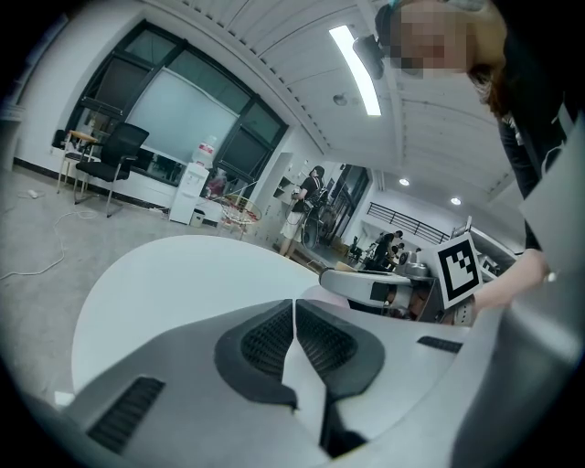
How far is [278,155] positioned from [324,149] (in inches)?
55.34

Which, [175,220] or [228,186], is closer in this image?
[175,220]

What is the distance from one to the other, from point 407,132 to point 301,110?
2.016 m

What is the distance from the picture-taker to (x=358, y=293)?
0.430 ft

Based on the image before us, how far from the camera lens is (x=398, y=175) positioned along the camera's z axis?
225.4cm

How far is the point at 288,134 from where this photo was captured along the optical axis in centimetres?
253.6

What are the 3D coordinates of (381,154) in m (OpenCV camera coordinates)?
(1.895, -1.693, 2.435)

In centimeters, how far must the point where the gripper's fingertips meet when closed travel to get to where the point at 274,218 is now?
257.3

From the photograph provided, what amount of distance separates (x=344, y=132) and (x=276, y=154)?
1.497 meters

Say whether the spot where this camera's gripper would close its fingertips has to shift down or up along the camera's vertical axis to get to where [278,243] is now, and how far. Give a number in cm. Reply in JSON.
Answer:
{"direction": "down", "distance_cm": 16.0}

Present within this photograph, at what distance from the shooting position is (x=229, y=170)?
2328 millimetres

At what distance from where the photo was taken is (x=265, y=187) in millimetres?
2509

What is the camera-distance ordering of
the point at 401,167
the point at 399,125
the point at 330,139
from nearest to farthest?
1. the point at 399,125
2. the point at 401,167
3. the point at 330,139

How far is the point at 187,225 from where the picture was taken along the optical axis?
1.717 metres

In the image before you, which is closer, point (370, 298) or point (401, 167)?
point (370, 298)

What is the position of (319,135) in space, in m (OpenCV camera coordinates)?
(0.628, -2.345, 2.872)

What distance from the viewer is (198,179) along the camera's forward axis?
156.9 cm

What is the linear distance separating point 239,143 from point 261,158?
571 millimetres

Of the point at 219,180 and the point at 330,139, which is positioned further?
the point at 330,139

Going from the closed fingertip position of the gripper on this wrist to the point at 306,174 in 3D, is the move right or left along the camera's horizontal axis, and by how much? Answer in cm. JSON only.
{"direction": "right", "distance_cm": 26.6}

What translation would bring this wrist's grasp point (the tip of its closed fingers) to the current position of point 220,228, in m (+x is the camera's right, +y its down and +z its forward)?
(-1.300, -0.155, 2.196)

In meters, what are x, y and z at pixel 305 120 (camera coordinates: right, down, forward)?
(0.267, -2.409, 2.442)

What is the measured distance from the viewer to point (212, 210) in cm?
214.9

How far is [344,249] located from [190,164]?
5.266m

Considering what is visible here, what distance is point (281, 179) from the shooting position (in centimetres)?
232.3

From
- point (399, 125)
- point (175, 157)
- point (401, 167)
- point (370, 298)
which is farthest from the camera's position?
point (401, 167)

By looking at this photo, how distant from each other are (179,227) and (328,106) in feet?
10.166
